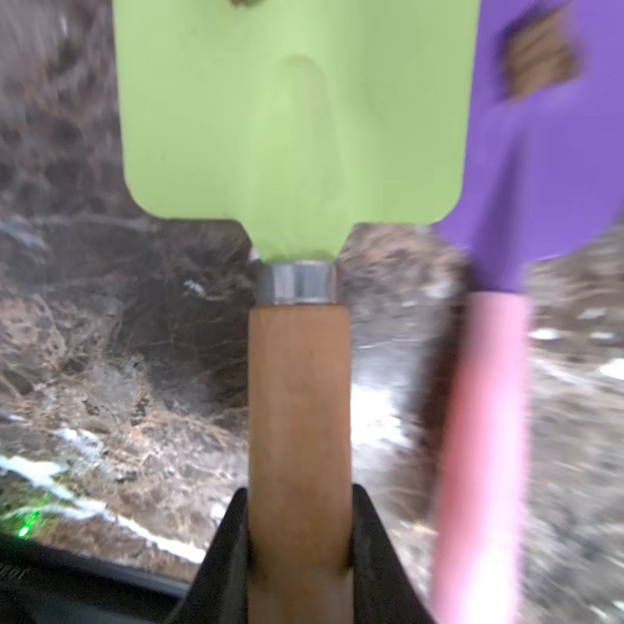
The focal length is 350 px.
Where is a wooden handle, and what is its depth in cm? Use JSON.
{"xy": [298, 336], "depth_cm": 7.1}
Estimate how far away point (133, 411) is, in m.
0.130
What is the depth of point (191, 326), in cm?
12.5
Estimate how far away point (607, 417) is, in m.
0.136
